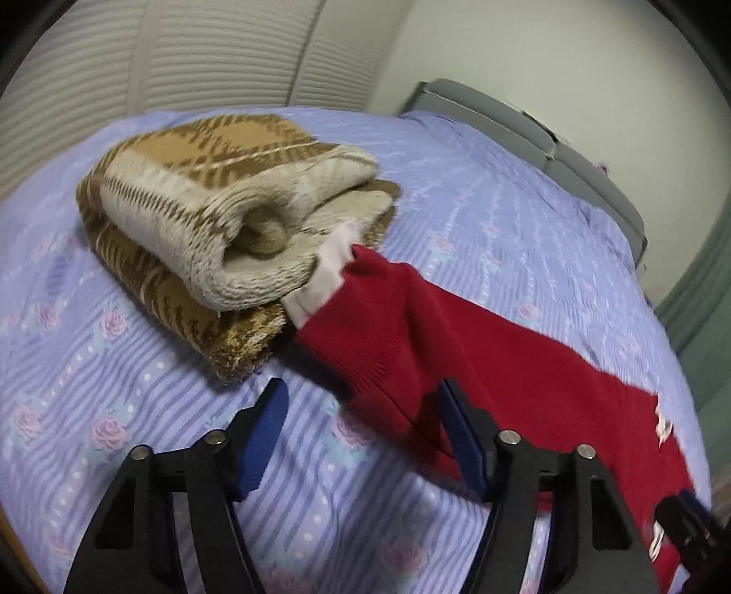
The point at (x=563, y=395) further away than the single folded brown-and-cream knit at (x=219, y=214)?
Yes.
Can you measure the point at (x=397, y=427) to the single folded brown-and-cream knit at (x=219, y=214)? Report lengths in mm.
It's about 112 millimeters.
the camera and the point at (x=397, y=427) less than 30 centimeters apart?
Yes.
